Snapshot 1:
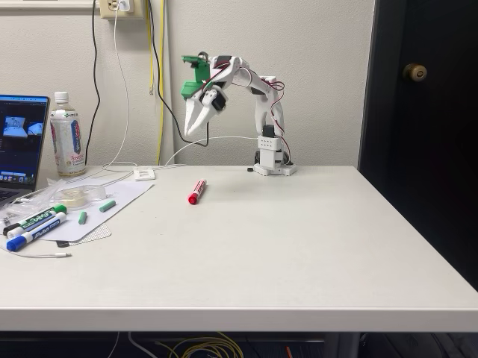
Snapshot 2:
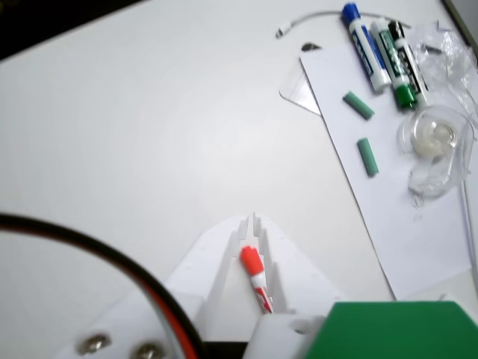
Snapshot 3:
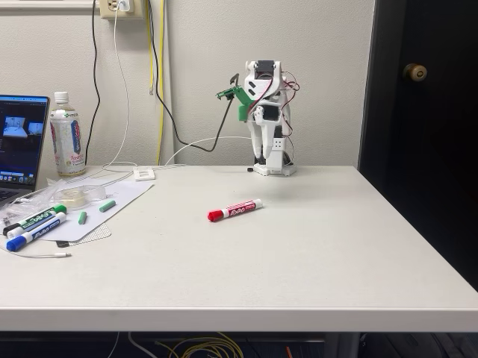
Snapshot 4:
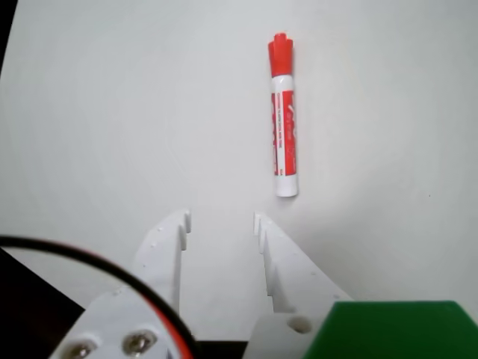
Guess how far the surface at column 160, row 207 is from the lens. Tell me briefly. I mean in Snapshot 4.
Estimated at 24 cm.
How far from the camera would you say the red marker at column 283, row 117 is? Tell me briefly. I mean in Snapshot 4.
About 19 cm from the camera.
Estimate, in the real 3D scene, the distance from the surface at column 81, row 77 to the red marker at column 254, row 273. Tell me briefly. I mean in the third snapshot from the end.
Straight line: 29 cm.
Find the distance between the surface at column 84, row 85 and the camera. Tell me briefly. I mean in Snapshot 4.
Approximately 23 cm.
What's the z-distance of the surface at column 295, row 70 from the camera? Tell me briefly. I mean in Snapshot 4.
The depth is 19 cm.
